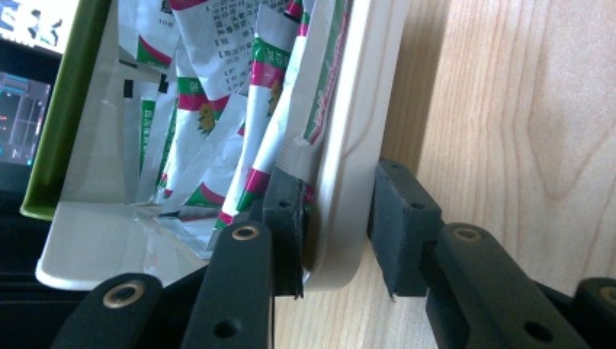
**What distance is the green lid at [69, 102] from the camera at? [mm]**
157 mm.

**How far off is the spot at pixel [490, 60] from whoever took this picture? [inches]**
4.5 in.

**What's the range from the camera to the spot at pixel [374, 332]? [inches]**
5.2 in.

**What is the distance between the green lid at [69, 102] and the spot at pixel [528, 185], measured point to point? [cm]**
20.2 cm.

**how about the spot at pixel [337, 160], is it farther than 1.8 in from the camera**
Yes.

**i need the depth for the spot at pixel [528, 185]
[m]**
0.097 m.

